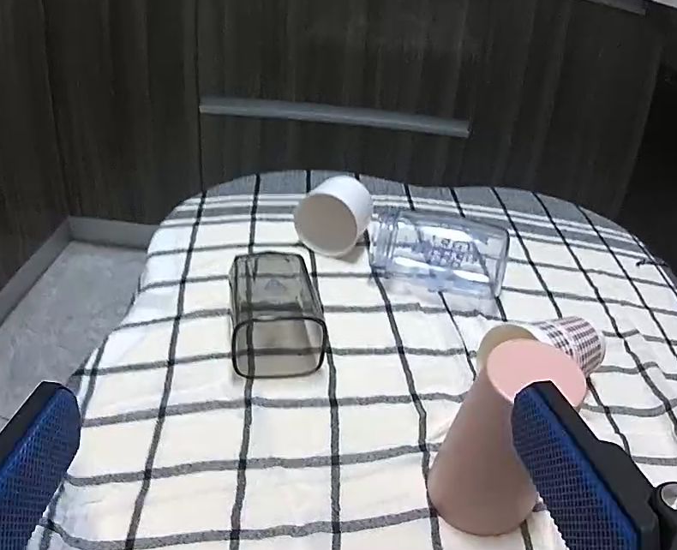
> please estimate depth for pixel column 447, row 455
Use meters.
Approximately 0.29 meters.
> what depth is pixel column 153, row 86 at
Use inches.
Approximately 42 inches.
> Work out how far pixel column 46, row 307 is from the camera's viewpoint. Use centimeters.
Approximately 113 centimeters.
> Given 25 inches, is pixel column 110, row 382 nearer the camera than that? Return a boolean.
True
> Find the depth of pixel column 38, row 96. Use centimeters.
Approximately 103 centimeters.
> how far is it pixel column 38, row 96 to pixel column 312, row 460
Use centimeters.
Approximately 111 centimeters.
